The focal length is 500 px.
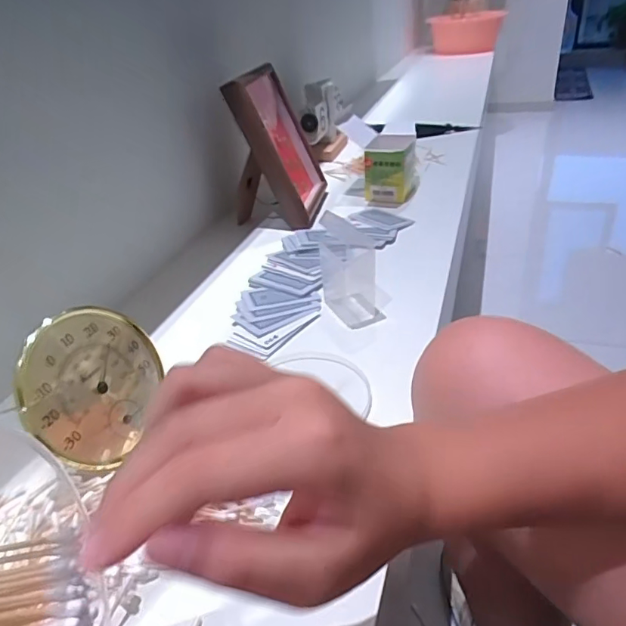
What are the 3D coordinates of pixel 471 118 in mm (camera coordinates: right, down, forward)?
(780, -958, 2443)

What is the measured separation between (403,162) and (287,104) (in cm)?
20.5

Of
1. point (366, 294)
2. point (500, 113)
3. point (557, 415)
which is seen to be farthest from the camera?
point (500, 113)

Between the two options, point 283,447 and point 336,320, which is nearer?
point 283,447

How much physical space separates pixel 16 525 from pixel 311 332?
11.68 inches

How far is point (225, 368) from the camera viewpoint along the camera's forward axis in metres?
0.181

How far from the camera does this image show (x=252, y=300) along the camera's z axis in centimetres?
56.9

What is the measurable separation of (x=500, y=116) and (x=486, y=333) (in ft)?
8.328

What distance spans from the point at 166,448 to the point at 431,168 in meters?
0.889

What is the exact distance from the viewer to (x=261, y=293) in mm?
577

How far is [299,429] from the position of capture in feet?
0.506

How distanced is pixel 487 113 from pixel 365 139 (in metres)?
2.017

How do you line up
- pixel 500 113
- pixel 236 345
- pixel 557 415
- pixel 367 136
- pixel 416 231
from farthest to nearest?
1. pixel 500 113
2. pixel 367 136
3. pixel 416 231
4. pixel 236 345
5. pixel 557 415

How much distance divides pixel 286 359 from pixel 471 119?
7.713 ft

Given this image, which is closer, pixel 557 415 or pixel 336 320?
pixel 557 415

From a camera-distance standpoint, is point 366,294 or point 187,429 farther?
point 366,294

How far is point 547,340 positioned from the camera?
339mm

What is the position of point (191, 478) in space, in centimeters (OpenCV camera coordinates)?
(-3.5, 4.8, 14.5)

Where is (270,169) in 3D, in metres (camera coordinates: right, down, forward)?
(-0.060, -0.202, 0.700)

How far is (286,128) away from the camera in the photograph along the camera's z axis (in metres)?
0.777

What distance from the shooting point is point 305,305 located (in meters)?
0.558

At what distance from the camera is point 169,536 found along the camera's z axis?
141 mm

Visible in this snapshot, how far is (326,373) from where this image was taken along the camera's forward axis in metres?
0.460
